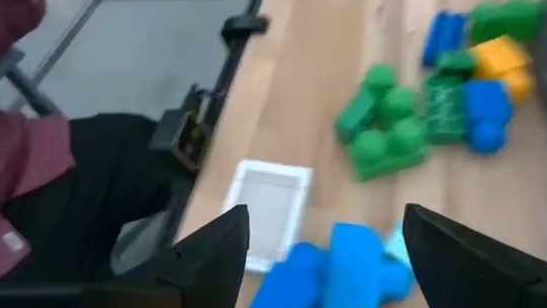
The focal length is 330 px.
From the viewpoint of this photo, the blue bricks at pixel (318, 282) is 0.201 m away.
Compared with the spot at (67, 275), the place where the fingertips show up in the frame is higher.
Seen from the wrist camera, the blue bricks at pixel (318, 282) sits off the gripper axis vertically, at 0.085 m down.
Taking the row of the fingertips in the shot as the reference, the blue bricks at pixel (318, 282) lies below it.
